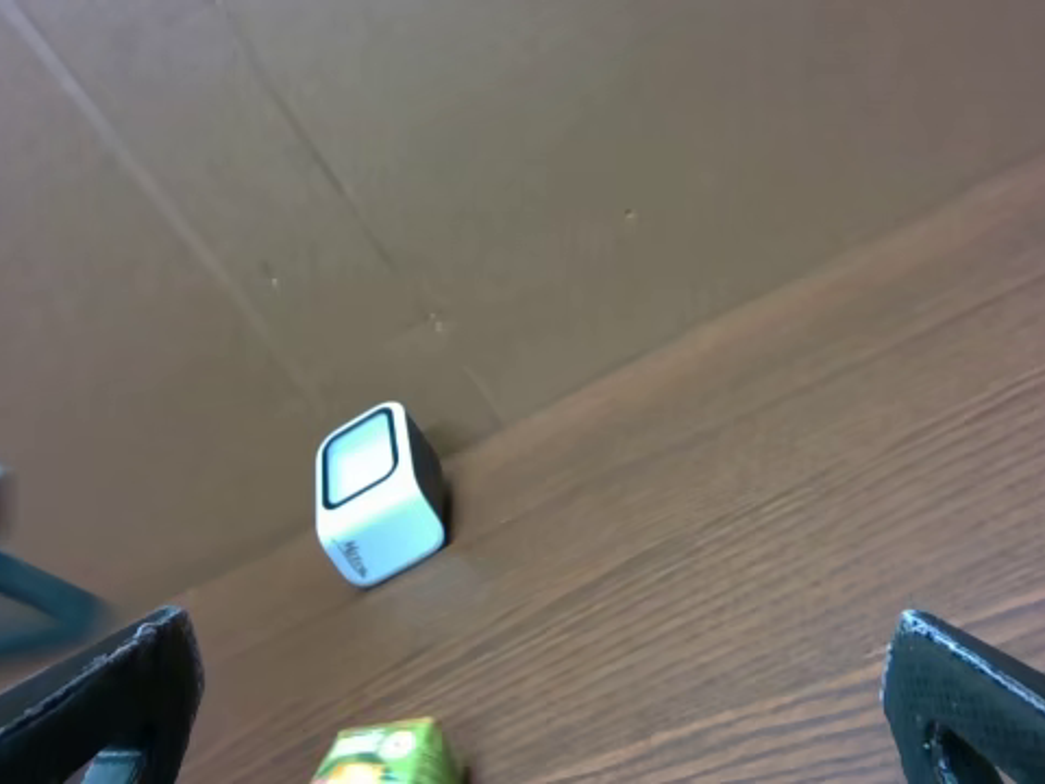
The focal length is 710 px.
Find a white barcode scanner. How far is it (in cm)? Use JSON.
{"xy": [379, 480], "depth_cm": 54.2}
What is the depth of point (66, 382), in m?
0.683
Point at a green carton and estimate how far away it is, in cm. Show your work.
Location: (388, 752)
Edges: (332, 751), (449, 751)
Span in the image = 449 − 332 = 117 px
Real span ≈ 5.4 cm
Depth = focal length × real span ÷ span in the image = 710 × 5.4 ÷ 117 = 32.8 cm
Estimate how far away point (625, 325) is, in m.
0.629
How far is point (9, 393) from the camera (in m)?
0.691
